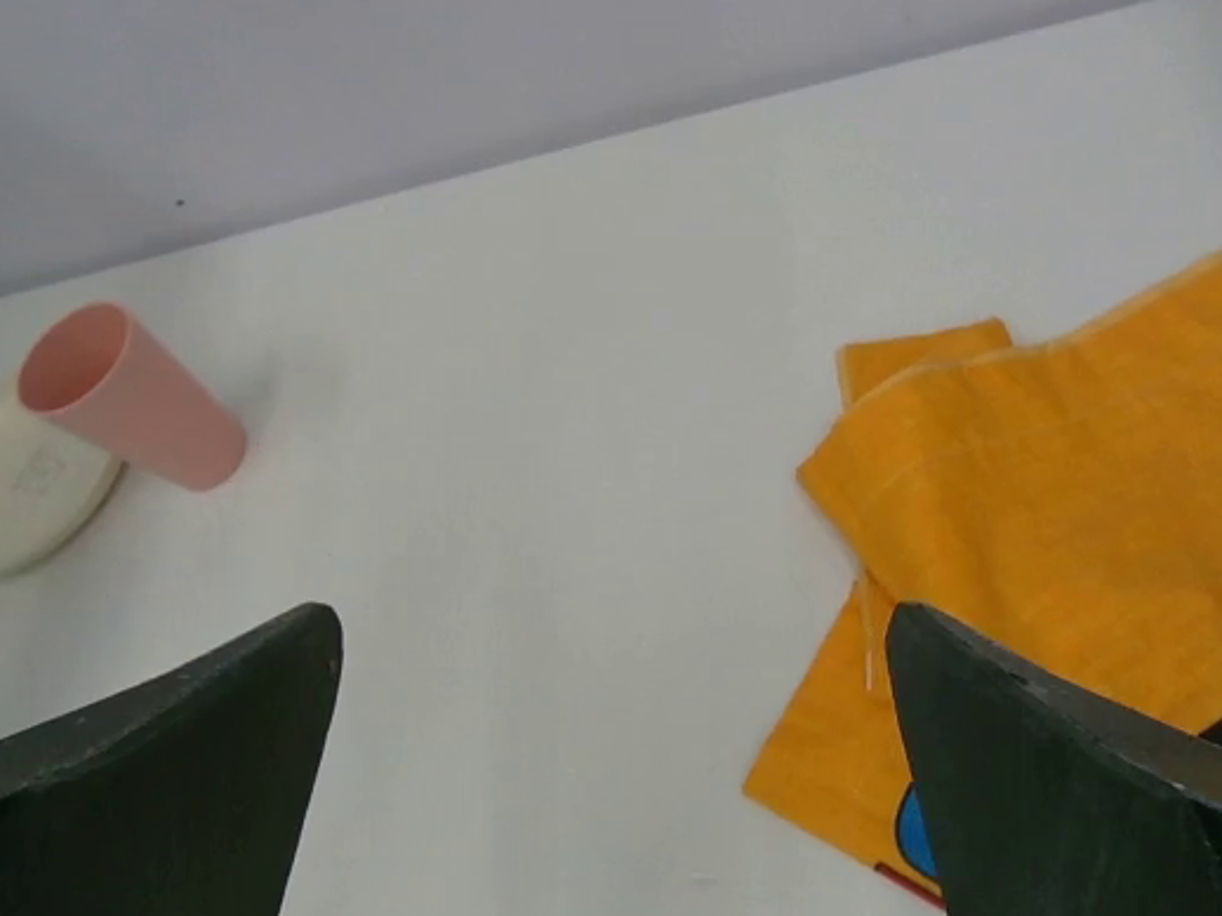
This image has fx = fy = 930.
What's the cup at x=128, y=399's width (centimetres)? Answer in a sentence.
The estimated width of the cup at x=128, y=399 is 7.6cm.
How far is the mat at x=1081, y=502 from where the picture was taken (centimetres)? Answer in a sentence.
Relative to the camera, the mat at x=1081, y=502 sits at a depth of 43.7cm.
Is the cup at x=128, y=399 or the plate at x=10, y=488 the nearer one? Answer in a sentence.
From the camera's viewpoint, the closer of the cup at x=128, y=399 and the plate at x=10, y=488 is the cup.
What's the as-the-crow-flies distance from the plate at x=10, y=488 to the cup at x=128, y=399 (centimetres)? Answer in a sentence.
distance from the plate at x=10, y=488 to the cup at x=128, y=399 is roughly 24.9cm
